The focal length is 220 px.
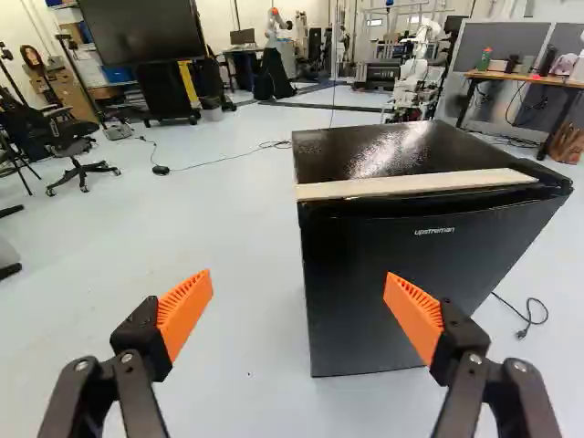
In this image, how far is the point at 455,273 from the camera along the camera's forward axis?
47.4cm

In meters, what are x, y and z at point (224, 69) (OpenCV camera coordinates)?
(-2.203, -4.620, 6.273)

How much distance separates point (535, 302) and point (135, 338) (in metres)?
1.60

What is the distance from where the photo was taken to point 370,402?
0.78 metres

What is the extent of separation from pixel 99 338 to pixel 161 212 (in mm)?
1111

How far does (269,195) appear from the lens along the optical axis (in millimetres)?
1965

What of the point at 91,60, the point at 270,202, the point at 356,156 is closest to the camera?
the point at 356,156

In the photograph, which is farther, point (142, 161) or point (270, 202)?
point (142, 161)

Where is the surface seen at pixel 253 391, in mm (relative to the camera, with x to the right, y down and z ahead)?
(-179, 613, 818)

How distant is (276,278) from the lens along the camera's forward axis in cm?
123.0

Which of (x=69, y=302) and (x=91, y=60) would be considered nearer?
(x=69, y=302)

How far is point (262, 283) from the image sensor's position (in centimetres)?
121.1

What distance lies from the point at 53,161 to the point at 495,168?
4942 mm

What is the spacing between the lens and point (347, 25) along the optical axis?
6.45 meters

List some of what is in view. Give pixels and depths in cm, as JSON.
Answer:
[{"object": "pale strip", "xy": [411, 184], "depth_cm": 38.9}, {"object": "fridge", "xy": [356, 283], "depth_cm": 47.5}]

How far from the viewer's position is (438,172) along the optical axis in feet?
1.38

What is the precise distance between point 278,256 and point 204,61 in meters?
4.54

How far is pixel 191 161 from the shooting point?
2.73 m
